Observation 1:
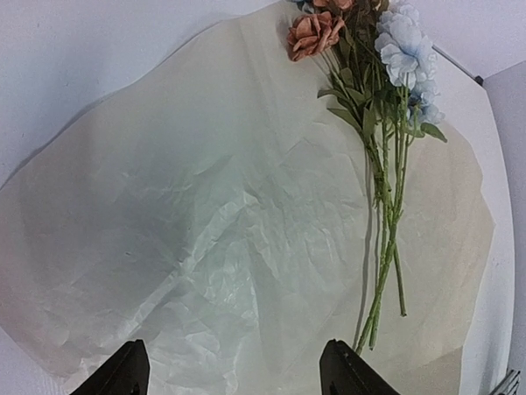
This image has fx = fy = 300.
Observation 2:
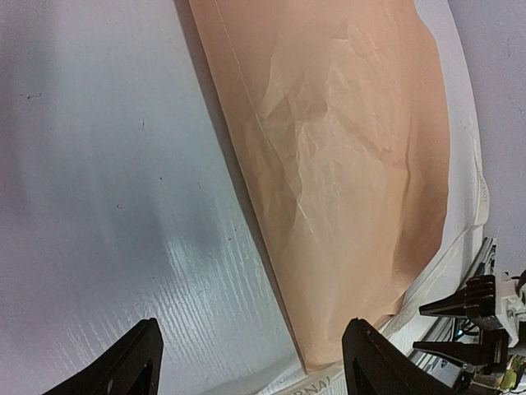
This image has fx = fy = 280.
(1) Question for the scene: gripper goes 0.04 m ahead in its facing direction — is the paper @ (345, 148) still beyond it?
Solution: yes
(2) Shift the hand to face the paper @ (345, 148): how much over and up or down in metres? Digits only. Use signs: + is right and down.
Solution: (0.043, -0.050)
